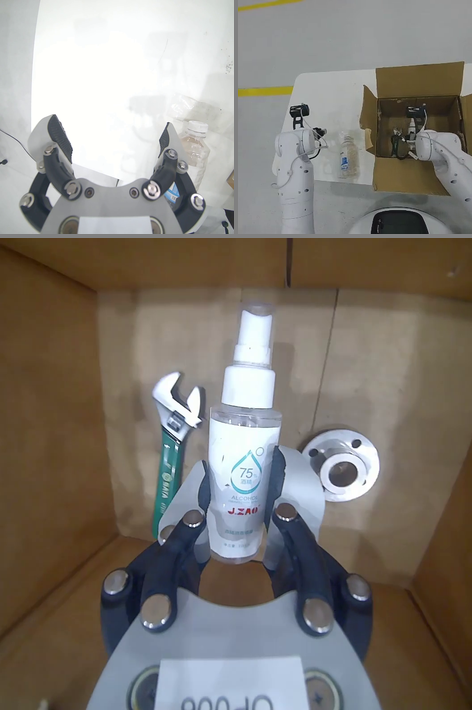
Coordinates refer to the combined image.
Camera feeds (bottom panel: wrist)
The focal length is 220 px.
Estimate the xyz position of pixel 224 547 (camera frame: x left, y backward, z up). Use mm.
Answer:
(7, -125, -42)

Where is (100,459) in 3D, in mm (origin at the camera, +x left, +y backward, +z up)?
(124, -197, 13)

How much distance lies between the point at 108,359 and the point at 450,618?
32.1 centimetres

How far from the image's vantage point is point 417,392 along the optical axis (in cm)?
12.9

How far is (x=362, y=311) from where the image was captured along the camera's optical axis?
121 mm

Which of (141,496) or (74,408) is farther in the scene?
(141,496)

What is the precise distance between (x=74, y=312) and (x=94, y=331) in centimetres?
2.1

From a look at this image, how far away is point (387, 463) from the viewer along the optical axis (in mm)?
149

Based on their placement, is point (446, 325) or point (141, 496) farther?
point (141, 496)

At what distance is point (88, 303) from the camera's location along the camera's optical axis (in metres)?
0.147

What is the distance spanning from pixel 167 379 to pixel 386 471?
179 mm

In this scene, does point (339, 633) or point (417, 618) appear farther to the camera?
point (417, 618)

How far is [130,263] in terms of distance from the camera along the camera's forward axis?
109 mm

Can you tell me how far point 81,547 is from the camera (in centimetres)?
19.0

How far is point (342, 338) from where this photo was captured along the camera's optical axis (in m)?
0.129

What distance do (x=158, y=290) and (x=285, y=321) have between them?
0.301ft

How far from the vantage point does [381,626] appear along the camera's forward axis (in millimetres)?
151
